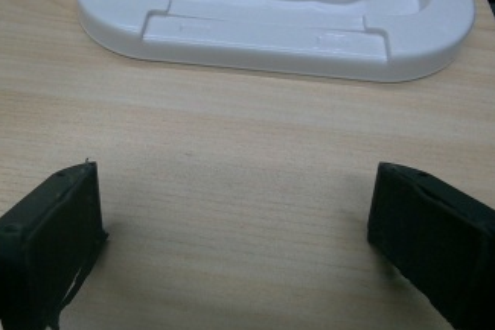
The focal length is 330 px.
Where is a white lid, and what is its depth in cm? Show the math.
Location: (361, 26)
Edges: (84, 28), (469, 28)
Apparent size = 469 - 84 = 385 px
Real size ≈ 15.0 cm
Depth = focal length · real size / apparent size = 330 · 15.0 / 385 = 12.9 cm
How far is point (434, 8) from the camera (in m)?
0.130
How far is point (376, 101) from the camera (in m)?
0.124
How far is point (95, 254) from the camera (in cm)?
9.6
